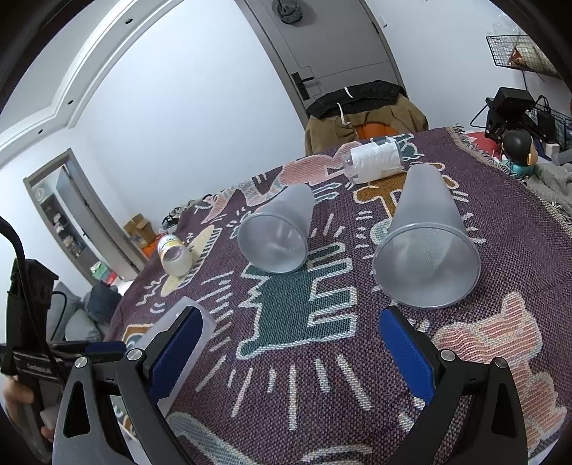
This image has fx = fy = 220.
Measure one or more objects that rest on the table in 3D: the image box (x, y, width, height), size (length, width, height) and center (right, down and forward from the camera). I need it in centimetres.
- translucent plastic cup: [373, 164, 107, 145], [16.5, 8.6, 8.6], [13.0, -1.8, 19.0] cm

